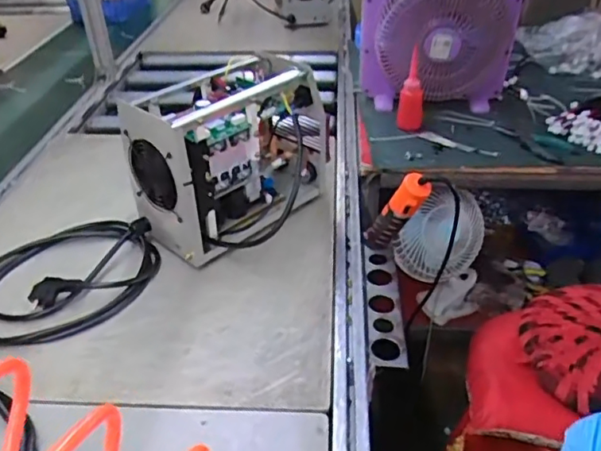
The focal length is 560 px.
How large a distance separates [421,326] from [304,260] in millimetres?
534

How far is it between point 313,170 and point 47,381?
1.834 ft

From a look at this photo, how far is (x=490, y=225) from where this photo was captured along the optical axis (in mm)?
1471

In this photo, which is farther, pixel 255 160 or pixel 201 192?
pixel 255 160

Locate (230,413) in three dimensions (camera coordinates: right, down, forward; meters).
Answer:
(-0.081, 0.218, 0.655)

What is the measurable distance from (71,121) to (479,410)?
111.2 centimetres

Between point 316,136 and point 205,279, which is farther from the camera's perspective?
point 316,136

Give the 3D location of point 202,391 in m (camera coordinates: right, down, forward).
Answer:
(-0.118, 0.200, 0.680)

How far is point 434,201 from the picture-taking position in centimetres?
112.0

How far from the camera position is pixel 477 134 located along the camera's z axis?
1125 mm

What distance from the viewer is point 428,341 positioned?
131.0cm

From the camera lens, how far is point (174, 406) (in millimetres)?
664

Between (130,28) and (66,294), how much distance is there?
145.0 cm

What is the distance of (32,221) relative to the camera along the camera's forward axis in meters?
1.011

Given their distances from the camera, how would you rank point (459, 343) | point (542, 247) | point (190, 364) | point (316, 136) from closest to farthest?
point (190, 364)
point (316, 136)
point (459, 343)
point (542, 247)

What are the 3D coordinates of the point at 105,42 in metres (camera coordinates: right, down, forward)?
(-0.528, -0.496, 1.527)

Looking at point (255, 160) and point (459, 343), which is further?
point (459, 343)

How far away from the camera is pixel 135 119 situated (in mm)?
778

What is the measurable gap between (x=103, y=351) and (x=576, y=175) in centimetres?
86.6

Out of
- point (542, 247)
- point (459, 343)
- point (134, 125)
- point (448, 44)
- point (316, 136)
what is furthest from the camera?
point (542, 247)

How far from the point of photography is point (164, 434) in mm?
629

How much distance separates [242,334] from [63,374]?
0.227 metres

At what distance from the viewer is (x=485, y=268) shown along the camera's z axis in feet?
4.412
